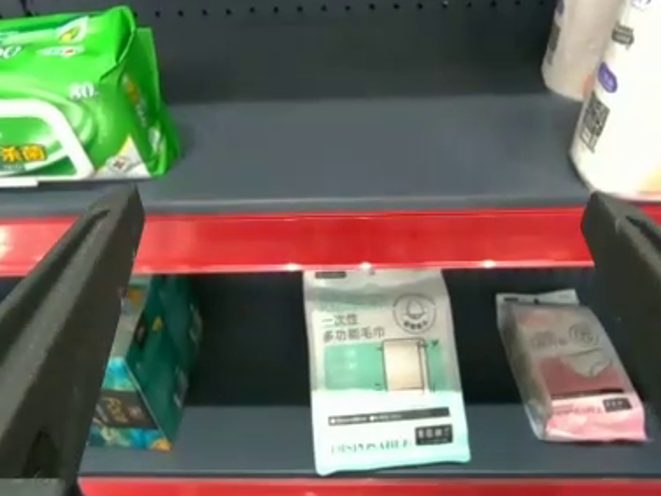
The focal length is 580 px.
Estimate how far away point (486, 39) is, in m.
0.54
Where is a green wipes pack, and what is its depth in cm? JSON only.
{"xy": [6, 102], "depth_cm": 33.2}
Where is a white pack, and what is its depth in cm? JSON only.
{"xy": [388, 402], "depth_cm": 64.2}
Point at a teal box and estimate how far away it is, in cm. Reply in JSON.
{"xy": [155, 349], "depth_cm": 61.2}
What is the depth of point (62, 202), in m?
0.38
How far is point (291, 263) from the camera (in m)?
0.38
